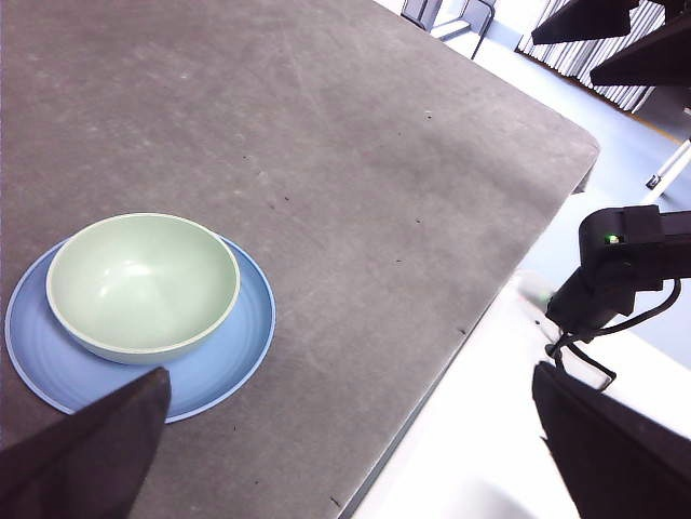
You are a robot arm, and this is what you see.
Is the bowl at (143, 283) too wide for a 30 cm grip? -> no
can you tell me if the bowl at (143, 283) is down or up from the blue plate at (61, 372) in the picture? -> up
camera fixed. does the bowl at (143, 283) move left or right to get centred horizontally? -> right
